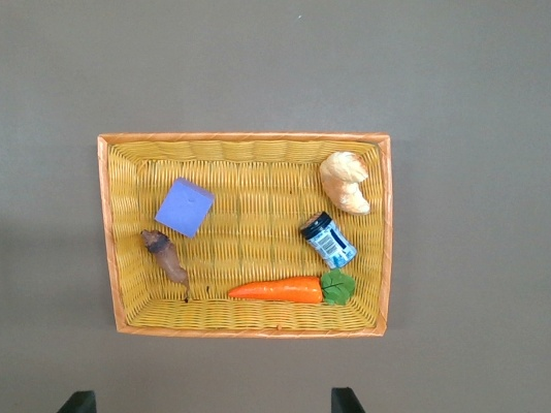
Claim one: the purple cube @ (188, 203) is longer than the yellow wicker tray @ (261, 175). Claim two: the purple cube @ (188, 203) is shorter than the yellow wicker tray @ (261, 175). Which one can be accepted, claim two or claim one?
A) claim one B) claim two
B
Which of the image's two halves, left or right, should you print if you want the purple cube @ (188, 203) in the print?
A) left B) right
A
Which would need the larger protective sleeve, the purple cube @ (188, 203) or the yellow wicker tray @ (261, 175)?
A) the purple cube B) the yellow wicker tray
B
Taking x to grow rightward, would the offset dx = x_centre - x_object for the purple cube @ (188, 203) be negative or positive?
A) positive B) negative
A
